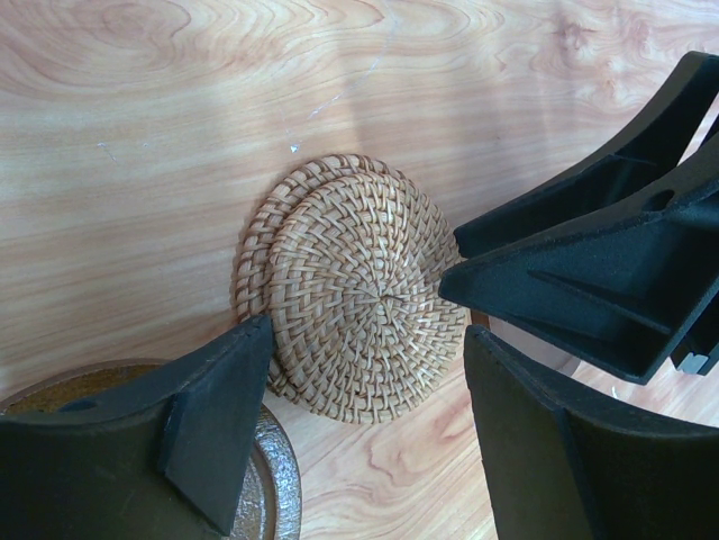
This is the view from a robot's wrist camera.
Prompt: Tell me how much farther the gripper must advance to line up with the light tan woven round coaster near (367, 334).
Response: approximately 1.0 centimeters

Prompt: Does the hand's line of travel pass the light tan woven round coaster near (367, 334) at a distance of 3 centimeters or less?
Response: yep

